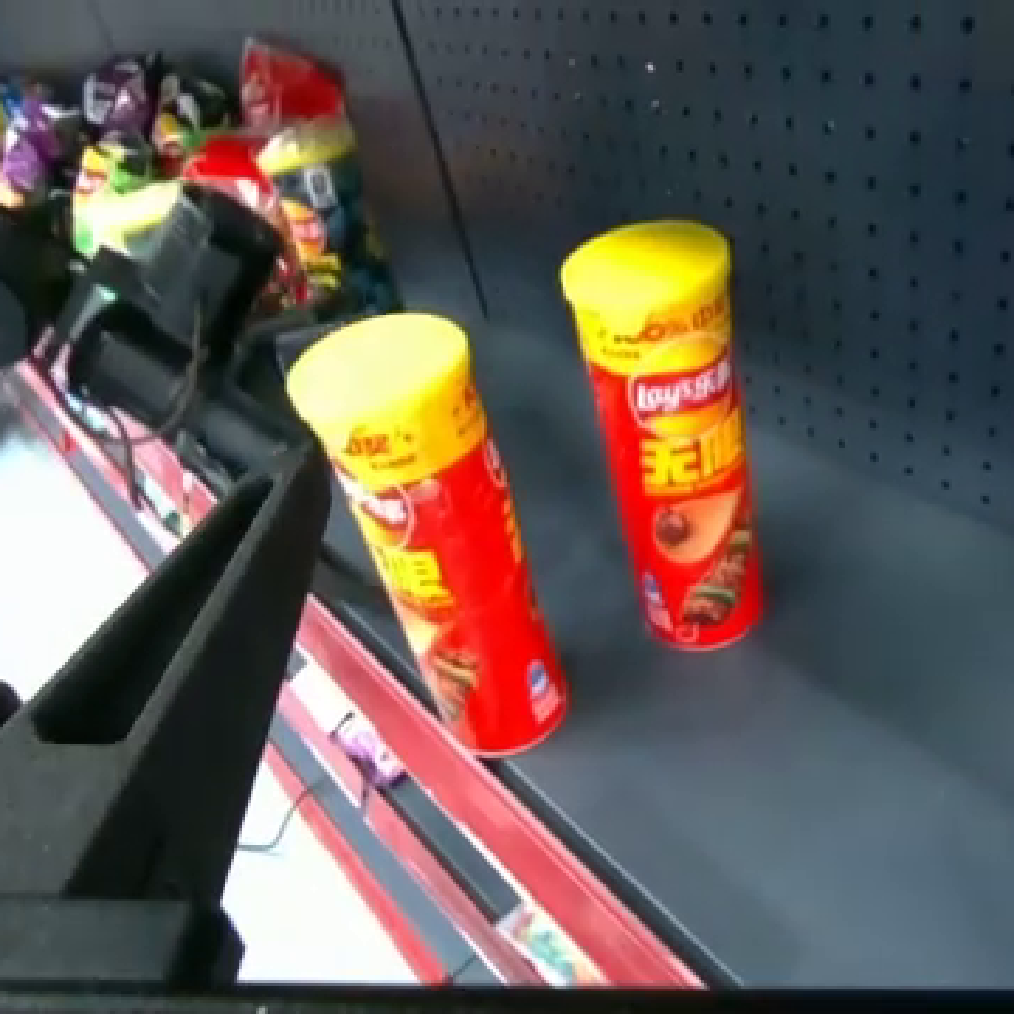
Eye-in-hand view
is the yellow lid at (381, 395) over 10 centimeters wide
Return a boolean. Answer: false
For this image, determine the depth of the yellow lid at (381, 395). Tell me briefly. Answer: The yellow lid at (381, 395) sits about 31.9 centimeters away.
